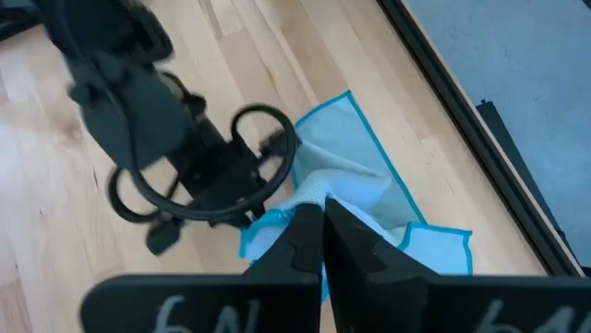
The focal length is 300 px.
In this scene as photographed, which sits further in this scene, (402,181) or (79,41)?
(402,181)

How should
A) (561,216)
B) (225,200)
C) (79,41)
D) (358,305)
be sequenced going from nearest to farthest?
(358,305), (79,41), (225,200), (561,216)

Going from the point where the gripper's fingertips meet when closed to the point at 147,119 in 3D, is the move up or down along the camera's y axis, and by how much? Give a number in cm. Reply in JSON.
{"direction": "up", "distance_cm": 5.2}

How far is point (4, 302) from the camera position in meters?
0.399

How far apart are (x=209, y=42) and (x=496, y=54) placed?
4.189 ft

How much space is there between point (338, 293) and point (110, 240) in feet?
1.387

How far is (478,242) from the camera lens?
367 mm

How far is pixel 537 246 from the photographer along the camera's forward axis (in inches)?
13.90

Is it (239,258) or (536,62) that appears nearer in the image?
(239,258)

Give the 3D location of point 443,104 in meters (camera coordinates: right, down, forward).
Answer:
(0.199, -0.085, 0.402)

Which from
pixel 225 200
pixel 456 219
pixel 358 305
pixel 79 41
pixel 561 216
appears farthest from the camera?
pixel 561 216

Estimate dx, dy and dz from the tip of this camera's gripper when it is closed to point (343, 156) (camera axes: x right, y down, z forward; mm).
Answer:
(53, -33, 291)

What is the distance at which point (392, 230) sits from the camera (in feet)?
1.223

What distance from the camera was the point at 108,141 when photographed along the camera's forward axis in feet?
0.683

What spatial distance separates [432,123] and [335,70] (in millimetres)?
152

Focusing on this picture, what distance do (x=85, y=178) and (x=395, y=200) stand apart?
435 millimetres

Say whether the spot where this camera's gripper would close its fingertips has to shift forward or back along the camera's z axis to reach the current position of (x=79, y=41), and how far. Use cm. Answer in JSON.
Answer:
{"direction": "forward", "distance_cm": 8.3}

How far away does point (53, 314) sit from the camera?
39.0 centimetres

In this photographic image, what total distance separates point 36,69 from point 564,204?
157.5cm

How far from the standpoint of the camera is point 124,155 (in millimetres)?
208

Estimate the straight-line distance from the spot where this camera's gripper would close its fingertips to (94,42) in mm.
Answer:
201

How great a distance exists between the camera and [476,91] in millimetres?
1212

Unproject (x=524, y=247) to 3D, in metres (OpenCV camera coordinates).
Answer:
(0.280, 0.098, 0.362)

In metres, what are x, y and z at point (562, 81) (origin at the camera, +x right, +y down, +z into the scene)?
(1.074, -0.346, 1.192)

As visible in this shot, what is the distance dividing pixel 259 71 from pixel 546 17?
1.461m

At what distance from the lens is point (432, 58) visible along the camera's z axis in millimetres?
406

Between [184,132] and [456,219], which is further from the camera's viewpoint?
[456,219]
